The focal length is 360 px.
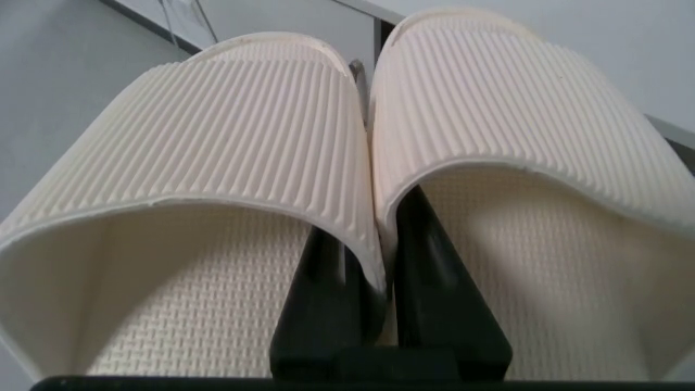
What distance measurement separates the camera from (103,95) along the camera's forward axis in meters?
1.451

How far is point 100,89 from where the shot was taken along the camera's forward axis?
4.789 feet

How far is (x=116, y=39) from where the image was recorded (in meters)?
1.557
